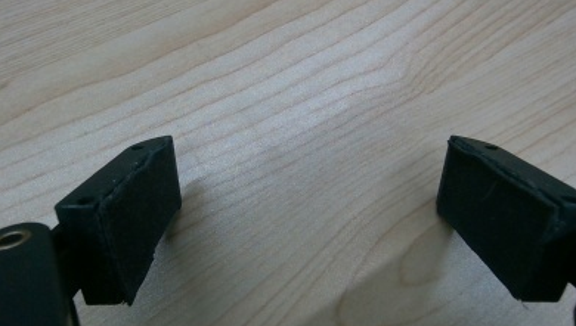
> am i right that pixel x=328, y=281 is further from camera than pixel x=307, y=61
no
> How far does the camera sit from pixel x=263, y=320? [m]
0.088 m
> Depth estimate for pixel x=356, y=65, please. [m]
0.124 m
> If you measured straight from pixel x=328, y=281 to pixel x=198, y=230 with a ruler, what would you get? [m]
0.042 m
